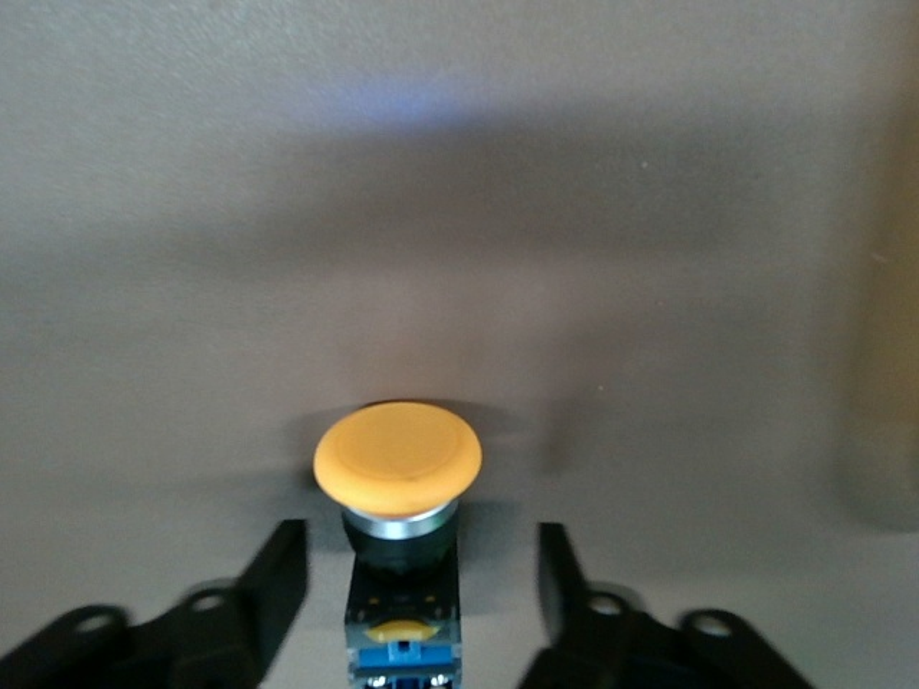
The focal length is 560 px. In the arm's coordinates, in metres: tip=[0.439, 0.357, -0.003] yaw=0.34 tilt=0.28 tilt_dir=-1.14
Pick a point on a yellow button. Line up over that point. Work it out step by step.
Yellow button: pixel (394, 460)
Going straight down, the gripper lands at: (426, 548)
Gap right in the image ≈ -0.005 m
Gap up in the image ≈ 0.047 m
Image right, in the arm's axes = (cos(yaw), sin(yaw)) = (cos(0.34), sin(0.34)) = (0.943, 0.333)
Image up, in the arm's axes = (-sin(yaw), cos(yaw)) = (-0.333, 0.943)
Move = gap right × image right + gap up × image up = -0.005 × (0.943, 0.333) + 0.047 × (-0.333, 0.943) = (-0.020, 0.043) m
Target = tip + move = (0.439, 0.357) + (-0.020, 0.043) = (0.419, 0.400) m
Distance to move = √((-0.020)² + 0.043²) = 0.047 m
Lined up before the move (within 0.02 m)? 0.047 ≥ 0.02, so no
